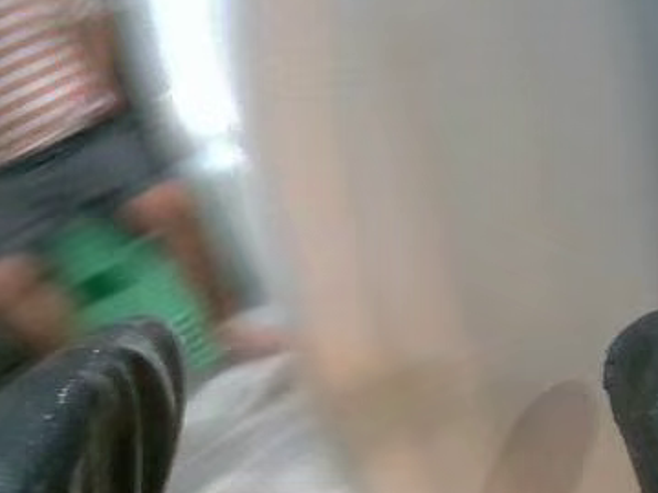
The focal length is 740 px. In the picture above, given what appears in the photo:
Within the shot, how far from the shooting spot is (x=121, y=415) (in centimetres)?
7.8

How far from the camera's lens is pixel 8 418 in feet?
0.228

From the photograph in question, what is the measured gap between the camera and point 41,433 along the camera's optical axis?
6.7 cm

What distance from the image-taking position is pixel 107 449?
0.241 ft

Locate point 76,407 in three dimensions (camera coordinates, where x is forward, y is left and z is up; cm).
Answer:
(7.1, 2.4, -1.6)

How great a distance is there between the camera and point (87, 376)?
7.6 centimetres

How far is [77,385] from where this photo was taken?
2.93 inches

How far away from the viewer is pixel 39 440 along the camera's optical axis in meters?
0.066

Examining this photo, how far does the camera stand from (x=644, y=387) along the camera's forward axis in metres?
0.086

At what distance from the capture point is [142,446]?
83 millimetres
